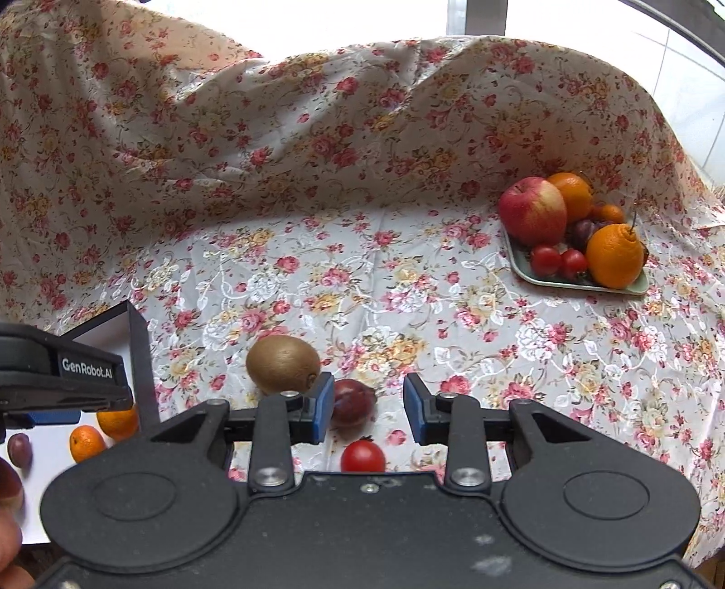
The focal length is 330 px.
Please compute the straight-line distance between the surface at <581, 429> and the surface at <548, 339>. Reply in plain English. The Euclidean distance from the surface at <581, 429> to the surface at <548, 339> measures 23.2 centimeters.
distance camera the surface at <325, 142>
Reply in plain English. From the lens, the surface at <325, 142> is about 34.8 centimeters away.
how about the surface at <461, 423>, is it farther than 4 centimeters from the camera
True or false? true
